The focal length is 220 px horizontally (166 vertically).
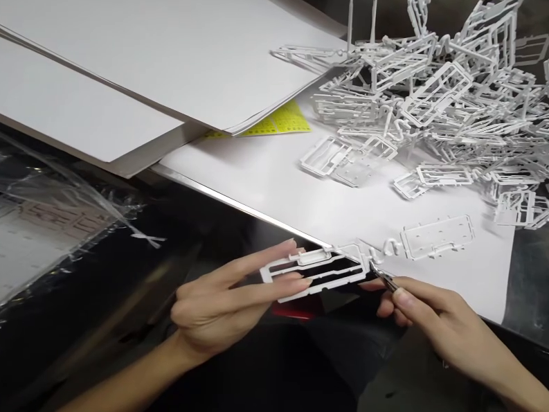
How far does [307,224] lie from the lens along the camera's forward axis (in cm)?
26.0

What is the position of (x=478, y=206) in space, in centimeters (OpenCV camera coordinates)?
(33.3, 0.2, 28.6)

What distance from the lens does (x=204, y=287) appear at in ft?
0.66

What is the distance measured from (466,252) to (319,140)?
30.3 cm

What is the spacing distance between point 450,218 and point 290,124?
26.2cm

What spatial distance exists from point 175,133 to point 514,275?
51.9cm

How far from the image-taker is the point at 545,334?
0.730 feet

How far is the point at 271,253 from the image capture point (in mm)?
185

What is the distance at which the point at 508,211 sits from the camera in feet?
0.85

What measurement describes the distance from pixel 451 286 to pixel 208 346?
28.0 cm

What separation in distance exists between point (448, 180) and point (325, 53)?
0.967 ft

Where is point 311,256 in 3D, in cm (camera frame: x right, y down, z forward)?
(3.2, 5.7, 18.6)

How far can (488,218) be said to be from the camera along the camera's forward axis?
28.0cm

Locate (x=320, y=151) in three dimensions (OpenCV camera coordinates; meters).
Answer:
(0.063, -0.099, 0.294)

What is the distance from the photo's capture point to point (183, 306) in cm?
18.7

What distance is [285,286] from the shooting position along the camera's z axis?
0.18 m

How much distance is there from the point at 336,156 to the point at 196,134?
0.17 meters

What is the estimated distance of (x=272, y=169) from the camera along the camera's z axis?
0.29 m
